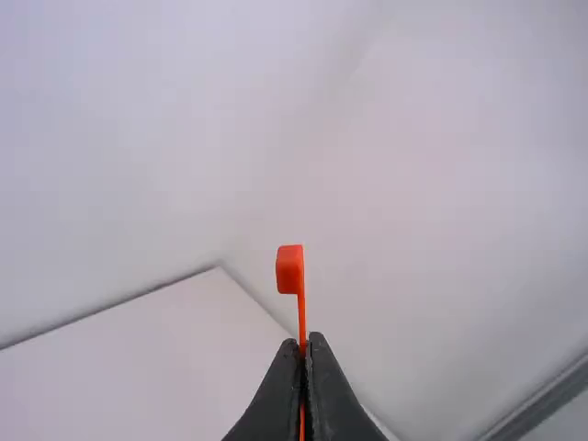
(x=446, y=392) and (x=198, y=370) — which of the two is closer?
(x=198, y=370)

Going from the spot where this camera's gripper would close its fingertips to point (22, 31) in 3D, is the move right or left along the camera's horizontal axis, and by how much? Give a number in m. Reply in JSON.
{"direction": "left", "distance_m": 0.229}

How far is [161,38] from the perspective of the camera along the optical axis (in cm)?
39.8

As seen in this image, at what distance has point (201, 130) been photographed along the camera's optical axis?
22.46 inches

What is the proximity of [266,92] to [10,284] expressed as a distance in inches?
18.97

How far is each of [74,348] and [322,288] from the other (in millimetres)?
574

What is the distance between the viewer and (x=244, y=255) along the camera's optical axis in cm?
102.6

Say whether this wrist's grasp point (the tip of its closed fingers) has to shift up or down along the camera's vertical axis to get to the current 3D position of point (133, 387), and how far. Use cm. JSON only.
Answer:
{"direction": "down", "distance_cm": 23.1}

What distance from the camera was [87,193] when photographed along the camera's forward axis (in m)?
0.46

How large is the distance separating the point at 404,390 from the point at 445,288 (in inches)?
11.31

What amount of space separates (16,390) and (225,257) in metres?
0.60

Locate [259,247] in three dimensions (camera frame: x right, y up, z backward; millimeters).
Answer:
(-119, -66, -1009)

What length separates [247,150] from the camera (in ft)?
2.41

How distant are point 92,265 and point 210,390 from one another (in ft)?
1.02

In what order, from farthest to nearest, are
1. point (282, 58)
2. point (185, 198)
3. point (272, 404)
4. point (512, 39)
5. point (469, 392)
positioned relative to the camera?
1. point (469, 392)
2. point (512, 39)
3. point (185, 198)
4. point (282, 58)
5. point (272, 404)

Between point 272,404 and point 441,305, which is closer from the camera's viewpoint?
point 272,404

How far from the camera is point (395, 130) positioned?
862 millimetres

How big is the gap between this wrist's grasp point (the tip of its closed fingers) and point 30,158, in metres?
0.40

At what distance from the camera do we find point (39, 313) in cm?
54.0

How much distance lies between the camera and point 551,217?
77.1cm

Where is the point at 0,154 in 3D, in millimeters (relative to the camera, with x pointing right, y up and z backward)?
(-288, 66, -339)

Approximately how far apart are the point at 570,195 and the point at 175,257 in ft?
2.82

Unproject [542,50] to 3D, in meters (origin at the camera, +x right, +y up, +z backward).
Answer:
(0.506, 0.364, -0.746)

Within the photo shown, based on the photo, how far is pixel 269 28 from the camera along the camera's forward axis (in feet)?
1.76

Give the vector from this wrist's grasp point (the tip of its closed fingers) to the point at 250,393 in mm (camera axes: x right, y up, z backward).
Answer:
(-105, -311, -631)

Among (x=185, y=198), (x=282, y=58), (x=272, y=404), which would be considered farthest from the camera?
(x=185, y=198)

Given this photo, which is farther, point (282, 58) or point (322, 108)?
point (322, 108)
